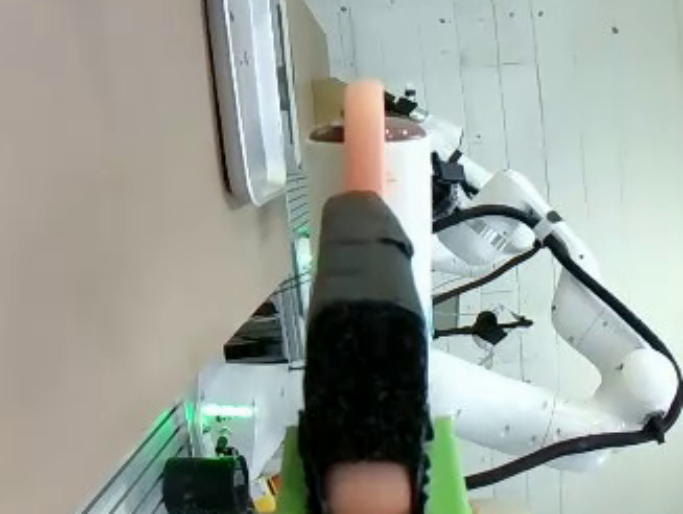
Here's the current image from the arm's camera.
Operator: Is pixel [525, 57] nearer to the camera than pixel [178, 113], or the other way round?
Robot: pixel [178, 113]
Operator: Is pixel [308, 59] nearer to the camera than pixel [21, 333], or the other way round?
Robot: pixel [21, 333]
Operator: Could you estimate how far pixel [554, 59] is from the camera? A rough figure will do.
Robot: around 4.1 m
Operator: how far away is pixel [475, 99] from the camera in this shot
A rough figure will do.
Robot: around 4.2 m
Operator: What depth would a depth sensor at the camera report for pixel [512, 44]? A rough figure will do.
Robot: around 4.2 m
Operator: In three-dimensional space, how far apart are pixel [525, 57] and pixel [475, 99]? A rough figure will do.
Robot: around 0.4 m
